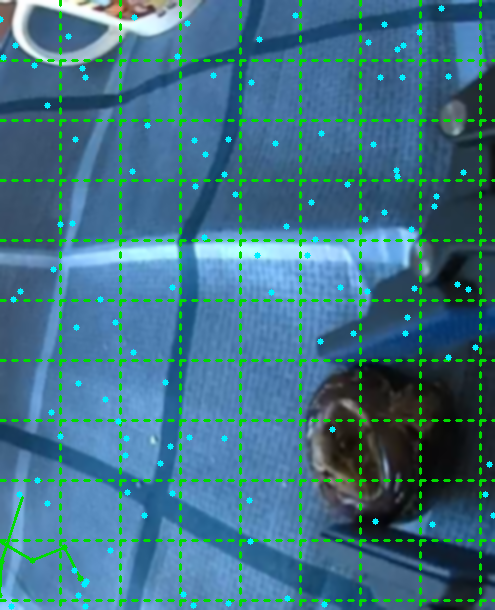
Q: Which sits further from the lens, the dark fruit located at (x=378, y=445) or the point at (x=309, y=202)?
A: The point at (x=309, y=202).
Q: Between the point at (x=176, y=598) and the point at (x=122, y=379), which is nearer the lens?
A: The point at (x=176, y=598).
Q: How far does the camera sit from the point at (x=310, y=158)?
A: Around 16.9 cm.
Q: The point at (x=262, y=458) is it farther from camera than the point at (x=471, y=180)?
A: Yep.
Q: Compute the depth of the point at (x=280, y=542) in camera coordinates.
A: Around 14.3 cm.
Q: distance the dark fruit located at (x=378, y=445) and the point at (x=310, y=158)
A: Around 10.7 cm.
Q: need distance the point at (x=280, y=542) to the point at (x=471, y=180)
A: Around 12.3 cm.
